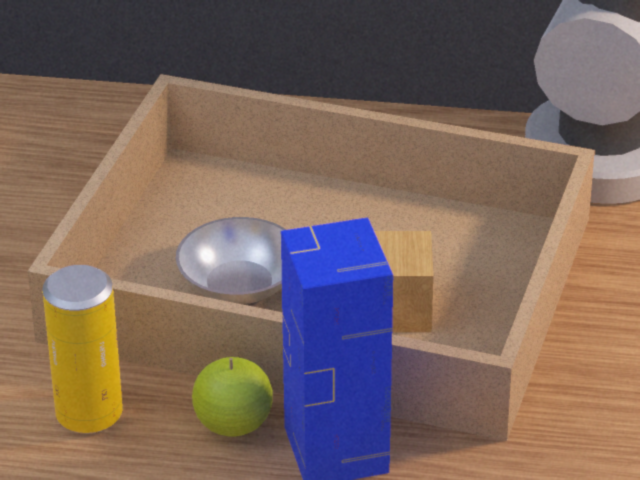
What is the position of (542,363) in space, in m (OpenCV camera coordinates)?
(0.181, 0.101, 1.816)

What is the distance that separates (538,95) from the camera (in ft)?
7.78

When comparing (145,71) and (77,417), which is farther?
(145,71)

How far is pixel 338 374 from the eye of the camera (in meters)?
1.64

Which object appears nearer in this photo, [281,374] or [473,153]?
[281,374]

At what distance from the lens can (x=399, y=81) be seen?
2386 mm

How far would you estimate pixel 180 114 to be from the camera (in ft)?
6.65

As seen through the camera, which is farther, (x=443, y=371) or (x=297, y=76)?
(x=297, y=76)

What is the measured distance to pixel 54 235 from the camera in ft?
6.01

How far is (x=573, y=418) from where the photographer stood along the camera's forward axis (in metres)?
1.76

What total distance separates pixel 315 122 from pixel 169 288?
0.21 meters

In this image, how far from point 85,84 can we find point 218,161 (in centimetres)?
18.7

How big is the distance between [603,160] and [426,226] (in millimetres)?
170

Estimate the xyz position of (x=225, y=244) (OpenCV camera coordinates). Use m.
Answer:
(-0.081, 0.004, 1.915)

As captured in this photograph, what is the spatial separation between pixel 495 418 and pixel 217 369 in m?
0.22

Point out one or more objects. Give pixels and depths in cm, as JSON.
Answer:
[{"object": "can", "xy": [83, 348], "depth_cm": 169.3}]

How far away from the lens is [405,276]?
180.7 cm

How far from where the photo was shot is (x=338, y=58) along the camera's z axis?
7.803 feet
